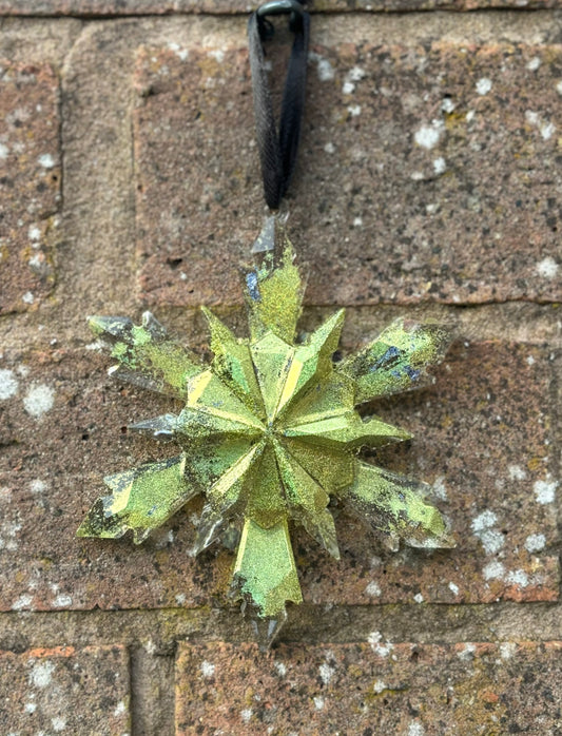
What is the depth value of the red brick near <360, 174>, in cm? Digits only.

28.9

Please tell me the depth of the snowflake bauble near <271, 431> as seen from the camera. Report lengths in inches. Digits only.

10.5

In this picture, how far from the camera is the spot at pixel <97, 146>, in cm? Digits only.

29.3

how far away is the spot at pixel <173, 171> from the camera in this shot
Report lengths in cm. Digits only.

29.0

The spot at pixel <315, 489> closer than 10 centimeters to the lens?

no

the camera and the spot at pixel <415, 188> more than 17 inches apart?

no

